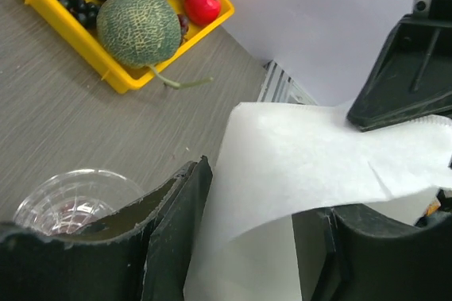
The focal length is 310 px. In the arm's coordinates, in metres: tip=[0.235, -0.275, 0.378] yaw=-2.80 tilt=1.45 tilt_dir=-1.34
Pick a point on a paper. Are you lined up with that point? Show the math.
Paper: pixel (291, 159)
Going straight down, the gripper lands at: (61, 255)
Error right in the image ≈ -0.001 m
Error up in the image ≈ -0.006 m, ignoring height (the point only appears above the landing spot because of the viewpoint)
Image right, in the arm's axes = (cos(yaw), sin(yaw)) = (cos(-2.80), sin(-2.80)) = (-0.942, -0.335)
Image up, in the arm's axes = (-sin(yaw), cos(yaw)) = (0.335, -0.942)
Move = error right × image right + error up × image up = -0.001 × (-0.942, -0.335) + (-0.006) × (0.335, -0.942) = (-0.001, 0.006) m
Target = tip + move = (0.235, -0.275) + (-0.001, 0.006) = (0.234, -0.269) m
Length of the move = √((-0.001)² + 0.006²) = 0.006 m
Lined up (within 0.02 m)? 0.006 < 0.02, so yes
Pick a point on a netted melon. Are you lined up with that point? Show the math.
Netted melon: pixel (138, 25)
Going straight down, the gripper lands at: (61, 255)
Error right in the image ≈ -0.014 m, ignoring height (the point only appears right of the landing spot because of the viewpoint)
Error up in the image ≈ 0.280 m
Image right, in the arm's axes = (cos(yaw), sin(yaw)) = (cos(-2.80), sin(-2.80)) = (-0.942, -0.335)
Image up, in the arm's axes = (-sin(yaw), cos(yaw)) = (0.335, -0.942)
Move = error right × image right + error up × image up = -0.014 × (-0.942, -0.335) + 0.280 × (0.335, -0.942) = (0.107, -0.259) m
Target = tip + move = (0.235, -0.275) + (0.107, -0.259) = (0.342, -0.534) m
Length of the move = √(0.107² + (-0.259)²) = 0.280 m
Lined up (within 0.02 m)? 0.280 ≥ 0.02, so no
